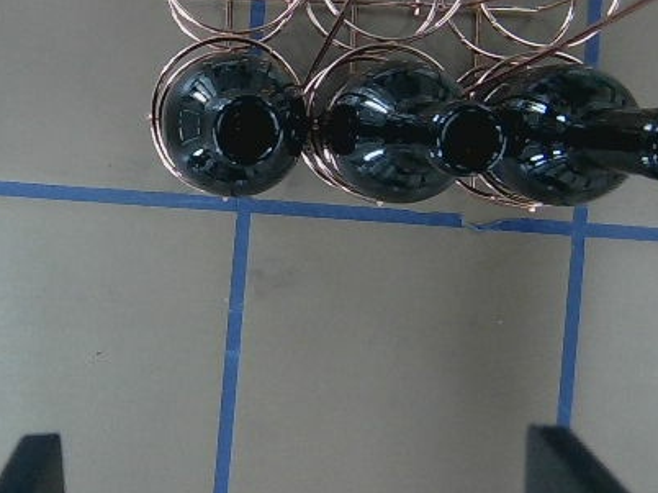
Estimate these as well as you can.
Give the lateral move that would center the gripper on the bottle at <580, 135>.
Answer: Right 14.3cm.
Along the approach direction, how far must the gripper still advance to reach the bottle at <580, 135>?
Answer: Approx. 18.5cm.
